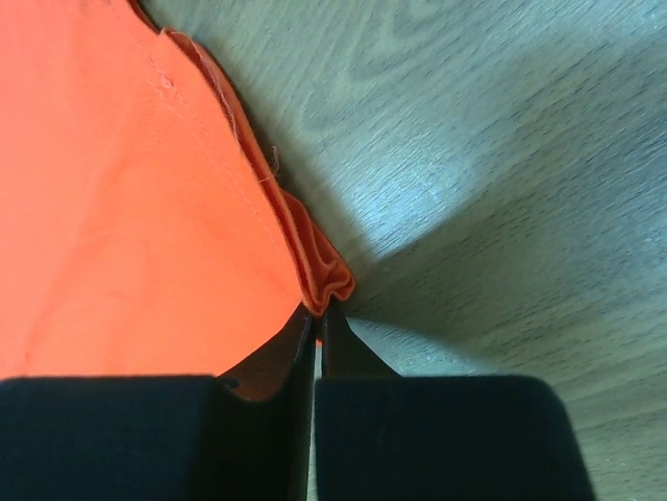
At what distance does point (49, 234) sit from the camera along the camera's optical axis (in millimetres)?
237

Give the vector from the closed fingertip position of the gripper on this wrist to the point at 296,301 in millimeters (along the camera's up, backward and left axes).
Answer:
(1, -8, 9)

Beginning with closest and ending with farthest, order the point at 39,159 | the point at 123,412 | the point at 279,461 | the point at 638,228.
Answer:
the point at 123,412 < the point at 279,461 < the point at 638,228 < the point at 39,159

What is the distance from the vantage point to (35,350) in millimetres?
303

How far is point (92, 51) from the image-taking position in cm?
17.0

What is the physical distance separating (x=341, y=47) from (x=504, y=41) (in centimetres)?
4.6

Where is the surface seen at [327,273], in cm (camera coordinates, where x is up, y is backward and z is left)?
(-0.7, -14.0, 0.3)

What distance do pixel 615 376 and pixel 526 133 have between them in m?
0.072

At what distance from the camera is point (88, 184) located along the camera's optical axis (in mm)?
200

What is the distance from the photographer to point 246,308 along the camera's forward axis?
17.2cm

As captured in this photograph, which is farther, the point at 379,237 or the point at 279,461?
the point at 379,237

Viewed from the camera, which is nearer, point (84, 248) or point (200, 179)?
point (200, 179)

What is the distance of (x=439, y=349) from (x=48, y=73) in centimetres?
21.2

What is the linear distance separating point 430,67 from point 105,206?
16.5 centimetres

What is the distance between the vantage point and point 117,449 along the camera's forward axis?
3.1cm

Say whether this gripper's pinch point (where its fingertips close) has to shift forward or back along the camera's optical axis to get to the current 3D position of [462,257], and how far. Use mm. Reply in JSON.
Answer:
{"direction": "back", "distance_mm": 26}

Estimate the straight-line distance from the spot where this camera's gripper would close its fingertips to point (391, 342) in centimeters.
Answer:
2.9

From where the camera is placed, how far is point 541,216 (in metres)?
0.109

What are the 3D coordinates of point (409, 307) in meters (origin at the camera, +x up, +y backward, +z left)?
(-0.018, -0.138, -0.024)

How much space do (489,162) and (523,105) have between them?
16 mm

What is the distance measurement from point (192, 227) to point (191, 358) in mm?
73

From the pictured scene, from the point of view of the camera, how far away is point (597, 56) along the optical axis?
9.3 centimetres

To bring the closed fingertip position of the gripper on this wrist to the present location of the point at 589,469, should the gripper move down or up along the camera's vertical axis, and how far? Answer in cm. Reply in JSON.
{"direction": "down", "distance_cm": 4.7}

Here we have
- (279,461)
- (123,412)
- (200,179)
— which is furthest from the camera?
(200,179)

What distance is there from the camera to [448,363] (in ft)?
0.451

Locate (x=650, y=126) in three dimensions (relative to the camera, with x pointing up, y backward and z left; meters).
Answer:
(0.029, -0.092, -0.072)

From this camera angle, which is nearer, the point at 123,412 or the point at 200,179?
the point at 123,412
